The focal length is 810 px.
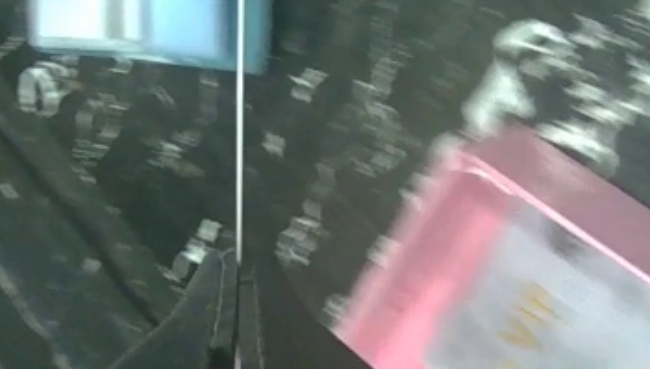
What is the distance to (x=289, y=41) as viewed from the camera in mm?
355

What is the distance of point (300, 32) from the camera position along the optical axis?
0.352 m

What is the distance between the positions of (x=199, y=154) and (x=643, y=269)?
0.210m

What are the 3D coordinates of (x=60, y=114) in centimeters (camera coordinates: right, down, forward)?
(-14.8, -3.9, 43.6)

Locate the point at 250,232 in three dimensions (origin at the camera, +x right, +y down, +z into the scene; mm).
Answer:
(-36, 23, 385)

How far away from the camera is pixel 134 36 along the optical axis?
1.236 feet

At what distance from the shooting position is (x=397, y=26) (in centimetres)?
32.9

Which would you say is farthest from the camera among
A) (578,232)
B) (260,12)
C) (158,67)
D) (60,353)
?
(60,353)

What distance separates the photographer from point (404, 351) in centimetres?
33.5

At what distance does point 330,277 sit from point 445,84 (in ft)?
0.337

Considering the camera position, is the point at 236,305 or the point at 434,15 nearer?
the point at 236,305

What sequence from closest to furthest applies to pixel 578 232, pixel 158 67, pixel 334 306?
pixel 578 232
pixel 334 306
pixel 158 67

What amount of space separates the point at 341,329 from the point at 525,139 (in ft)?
0.404

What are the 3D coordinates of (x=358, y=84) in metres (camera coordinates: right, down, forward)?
(0.013, -0.043, 0.343)

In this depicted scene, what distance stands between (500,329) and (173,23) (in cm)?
19.3

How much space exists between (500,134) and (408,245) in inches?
2.29

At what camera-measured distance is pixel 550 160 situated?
0.297 meters

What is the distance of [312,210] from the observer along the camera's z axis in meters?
0.365

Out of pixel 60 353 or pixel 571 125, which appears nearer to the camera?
pixel 571 125

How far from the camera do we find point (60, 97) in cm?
43.4

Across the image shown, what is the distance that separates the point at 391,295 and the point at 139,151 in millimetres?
169

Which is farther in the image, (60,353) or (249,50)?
(60,353)

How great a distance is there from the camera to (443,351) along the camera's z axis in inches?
12.90
